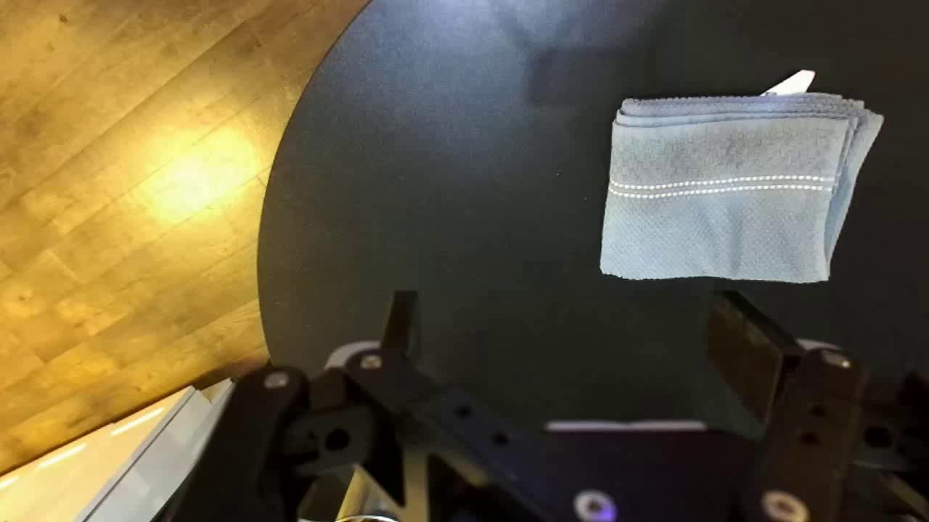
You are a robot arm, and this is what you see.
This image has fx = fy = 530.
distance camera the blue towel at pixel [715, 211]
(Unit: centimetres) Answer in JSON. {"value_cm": 50.0}
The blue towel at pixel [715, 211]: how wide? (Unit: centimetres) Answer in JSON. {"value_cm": 21.2}
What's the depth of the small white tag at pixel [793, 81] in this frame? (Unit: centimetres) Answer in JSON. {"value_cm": 46.9}
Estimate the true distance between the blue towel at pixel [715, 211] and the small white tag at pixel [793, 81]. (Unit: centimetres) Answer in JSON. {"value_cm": 12.8}
